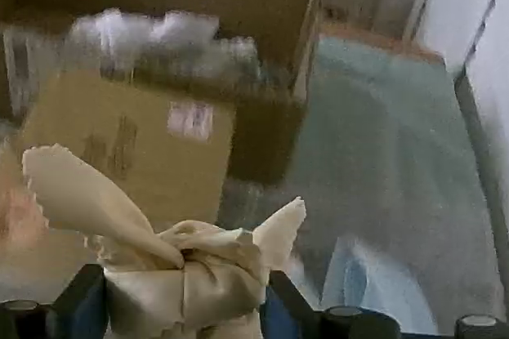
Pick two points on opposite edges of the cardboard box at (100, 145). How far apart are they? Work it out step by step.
Physical size ≈ 9.2 cm
Edge pixels: (23, 126), (225, 176)
Apparent size = √((225 − 23)² + (176 − 126)²) = 208 px
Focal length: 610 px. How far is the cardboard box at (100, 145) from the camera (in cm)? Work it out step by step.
Distance from the camera = focal length × physical size ÷ apparent size = 610 × 9.2 ÷ 208 = 27.0 cm
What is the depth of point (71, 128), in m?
0.27
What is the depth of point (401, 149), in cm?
38.6
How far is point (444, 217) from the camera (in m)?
0.34
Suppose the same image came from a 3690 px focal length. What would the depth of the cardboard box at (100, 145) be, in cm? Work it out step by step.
Distance from the camera = focal length × physical size ÷ apparent size = 3690 × 9.2 ÷ 208 = 163.2 cm
